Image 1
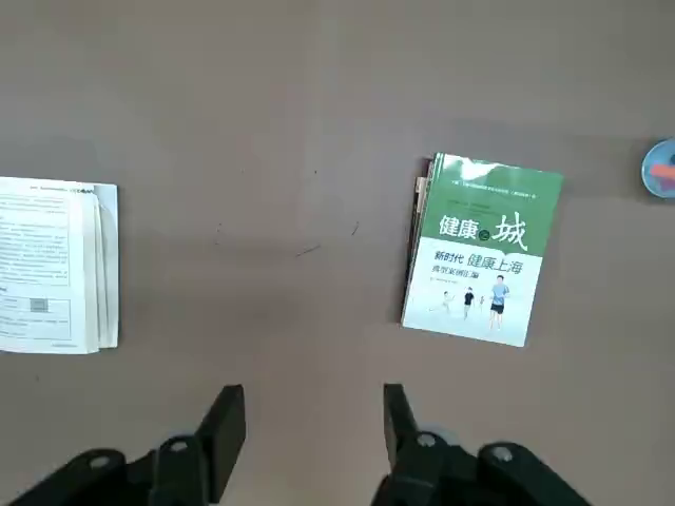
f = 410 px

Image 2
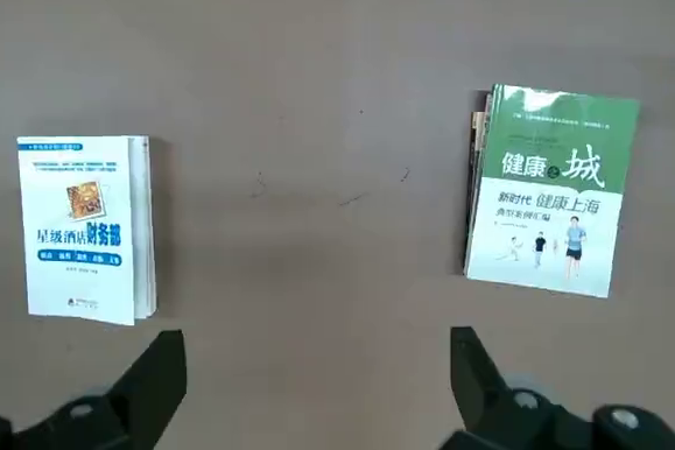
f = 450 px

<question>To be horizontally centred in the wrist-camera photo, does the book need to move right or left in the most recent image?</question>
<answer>right</answer>
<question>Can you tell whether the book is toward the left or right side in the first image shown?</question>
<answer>right</answer>
